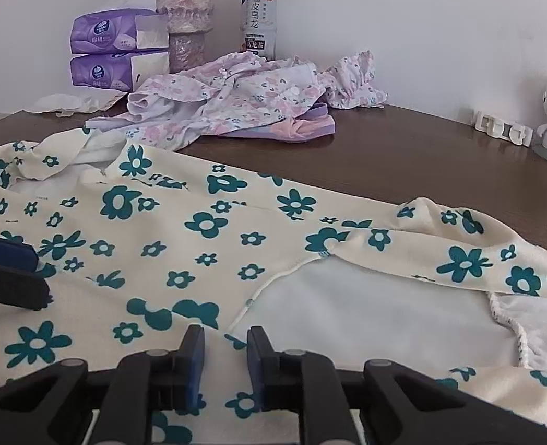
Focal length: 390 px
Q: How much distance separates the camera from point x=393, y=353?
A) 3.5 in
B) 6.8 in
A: B) 6.8 in
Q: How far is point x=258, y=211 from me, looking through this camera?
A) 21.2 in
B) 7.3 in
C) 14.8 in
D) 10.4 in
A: D) 10.4 in
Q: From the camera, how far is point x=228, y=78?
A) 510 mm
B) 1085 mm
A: A) 510 mm
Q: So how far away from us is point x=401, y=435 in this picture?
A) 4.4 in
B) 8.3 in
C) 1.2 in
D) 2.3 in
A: D) 2.3 in
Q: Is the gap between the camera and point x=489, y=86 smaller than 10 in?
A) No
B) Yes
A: A) No
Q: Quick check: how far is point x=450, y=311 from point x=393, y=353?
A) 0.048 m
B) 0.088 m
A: A) 0.048 m
